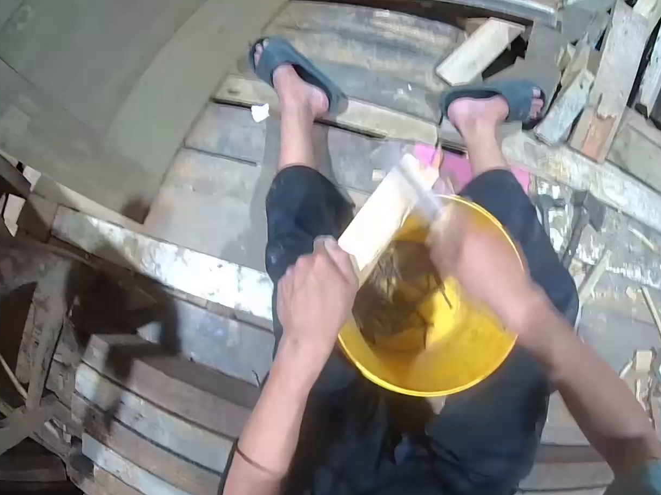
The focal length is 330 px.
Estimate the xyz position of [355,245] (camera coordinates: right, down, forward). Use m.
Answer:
(0.028, -0.002, 0.374)

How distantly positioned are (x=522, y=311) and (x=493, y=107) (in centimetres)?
50.7

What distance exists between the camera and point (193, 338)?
651 mm

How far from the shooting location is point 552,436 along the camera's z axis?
53.5 centimetres

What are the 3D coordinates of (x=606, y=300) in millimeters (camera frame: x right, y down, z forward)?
(670, 124, 600)

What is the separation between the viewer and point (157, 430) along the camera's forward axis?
0.507 meters

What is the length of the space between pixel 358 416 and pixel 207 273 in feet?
1.422

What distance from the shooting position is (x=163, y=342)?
64.6 cm

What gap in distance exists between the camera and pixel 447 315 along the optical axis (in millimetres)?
619

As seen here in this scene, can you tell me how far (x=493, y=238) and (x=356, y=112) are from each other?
1.711ft

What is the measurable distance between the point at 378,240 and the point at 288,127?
1.202 feet

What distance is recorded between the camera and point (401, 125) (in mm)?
704

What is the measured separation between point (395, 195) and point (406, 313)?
12.48 inches

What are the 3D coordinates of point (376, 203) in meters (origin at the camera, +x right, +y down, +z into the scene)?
(0.052, -0.050, 0.378)

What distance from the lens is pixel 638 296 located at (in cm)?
58.8

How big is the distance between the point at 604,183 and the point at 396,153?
579 millimetres

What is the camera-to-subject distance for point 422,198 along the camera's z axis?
356 mm

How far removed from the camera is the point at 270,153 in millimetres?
726
